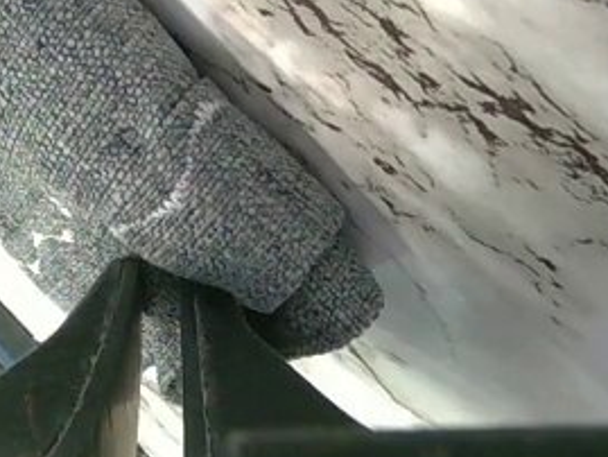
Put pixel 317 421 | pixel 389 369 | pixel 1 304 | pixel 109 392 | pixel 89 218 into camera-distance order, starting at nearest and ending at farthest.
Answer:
pixel 317 421 → pixel 109 392 → pixel 89 218 → pixel 389 369 → pixel 1 304

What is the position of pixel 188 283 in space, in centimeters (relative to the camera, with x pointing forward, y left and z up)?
(12.4, 1.6, -0.8)

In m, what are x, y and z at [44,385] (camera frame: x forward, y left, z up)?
(0.090, 0.027, -0.016)

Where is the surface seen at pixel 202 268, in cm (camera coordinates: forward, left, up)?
(11.9, 1.4, -0.5)

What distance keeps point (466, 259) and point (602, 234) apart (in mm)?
21

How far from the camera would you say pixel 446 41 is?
90 millimetres

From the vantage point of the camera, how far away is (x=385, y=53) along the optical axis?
9.7 cm

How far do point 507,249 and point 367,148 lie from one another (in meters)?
0.020

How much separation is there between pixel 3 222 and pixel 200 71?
0.201ft

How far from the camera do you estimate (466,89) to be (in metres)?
0.093

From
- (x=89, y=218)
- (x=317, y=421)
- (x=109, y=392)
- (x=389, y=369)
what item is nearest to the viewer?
(x=317, y=421)

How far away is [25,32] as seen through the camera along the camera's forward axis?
0.112m

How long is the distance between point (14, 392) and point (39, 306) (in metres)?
0.211

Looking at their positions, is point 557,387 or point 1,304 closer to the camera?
point 557,387

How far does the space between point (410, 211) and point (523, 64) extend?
32mm

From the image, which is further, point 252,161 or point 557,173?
point 252,161

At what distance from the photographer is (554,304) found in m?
0.108

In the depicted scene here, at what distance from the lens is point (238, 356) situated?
10.0 cm

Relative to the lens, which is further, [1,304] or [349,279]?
[1,304]

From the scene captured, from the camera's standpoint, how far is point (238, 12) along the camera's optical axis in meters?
0.109

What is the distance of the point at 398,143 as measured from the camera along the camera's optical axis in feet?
0.349

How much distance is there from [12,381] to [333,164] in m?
0.050

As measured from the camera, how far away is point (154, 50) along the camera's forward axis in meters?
0.115
